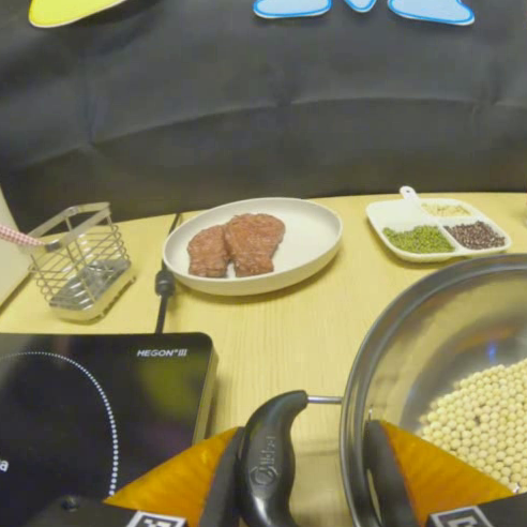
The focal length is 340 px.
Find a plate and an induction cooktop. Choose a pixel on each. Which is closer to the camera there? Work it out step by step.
Plate: pixel (307, 247), depth ≈ 40.2 cm
Induction cooktop: pixel (56, 413), depth ≈ 14.8 cm
Compare the depths: 14.8 < 40.2
Closer to the camera: induction cooktop
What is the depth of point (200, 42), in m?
0.373
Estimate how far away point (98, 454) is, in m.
0.129
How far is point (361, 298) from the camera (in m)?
0.318
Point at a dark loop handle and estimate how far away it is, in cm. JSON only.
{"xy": [265, 470], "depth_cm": 10.1}
